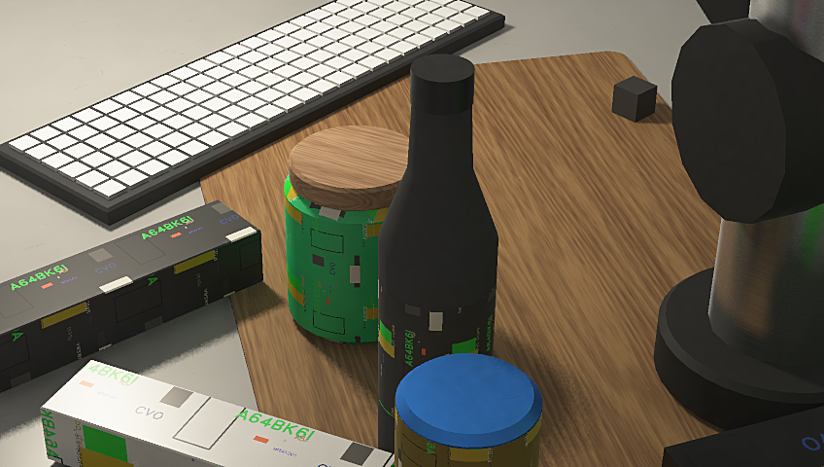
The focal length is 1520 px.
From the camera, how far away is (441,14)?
128.6 cm

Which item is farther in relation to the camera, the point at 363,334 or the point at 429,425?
the point at 363,334

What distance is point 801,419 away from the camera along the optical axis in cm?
79.7

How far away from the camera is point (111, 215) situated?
40.18 inches

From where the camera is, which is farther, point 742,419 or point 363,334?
point 363,334

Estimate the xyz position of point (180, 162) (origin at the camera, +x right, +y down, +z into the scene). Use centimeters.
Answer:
(-16.3, -5.0, 106.8)

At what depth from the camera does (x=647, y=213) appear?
1042mm

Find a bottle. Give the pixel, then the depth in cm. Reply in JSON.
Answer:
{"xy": [434, 239], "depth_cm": 72.6}

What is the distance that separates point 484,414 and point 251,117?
20.21 inches

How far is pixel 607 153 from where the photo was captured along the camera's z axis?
1.114m

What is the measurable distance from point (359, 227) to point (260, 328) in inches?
4.26

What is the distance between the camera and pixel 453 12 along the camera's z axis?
50.79 inches

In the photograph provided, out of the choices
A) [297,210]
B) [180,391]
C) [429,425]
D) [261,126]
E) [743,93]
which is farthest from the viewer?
[261,126]

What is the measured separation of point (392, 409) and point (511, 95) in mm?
458

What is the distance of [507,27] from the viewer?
130.5 centimetres

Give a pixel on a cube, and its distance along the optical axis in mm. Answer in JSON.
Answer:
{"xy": [634, 98], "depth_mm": 1146}

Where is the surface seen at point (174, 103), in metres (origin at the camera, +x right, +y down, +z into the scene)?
(-0.179, -0.098, 1.141)

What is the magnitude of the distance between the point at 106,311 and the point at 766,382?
38.0 centimetres

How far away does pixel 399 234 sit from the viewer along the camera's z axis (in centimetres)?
73.4
